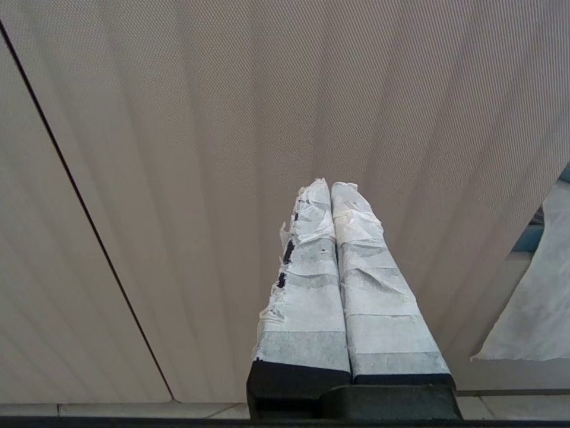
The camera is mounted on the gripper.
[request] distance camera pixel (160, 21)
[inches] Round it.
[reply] 9in
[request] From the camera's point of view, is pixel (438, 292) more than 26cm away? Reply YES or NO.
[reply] YES
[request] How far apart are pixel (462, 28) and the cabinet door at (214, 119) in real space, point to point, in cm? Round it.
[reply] 18cm
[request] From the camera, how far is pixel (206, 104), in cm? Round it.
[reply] 28cm
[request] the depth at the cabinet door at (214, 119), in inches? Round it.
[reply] 11in
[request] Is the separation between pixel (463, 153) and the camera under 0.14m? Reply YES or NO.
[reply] NO
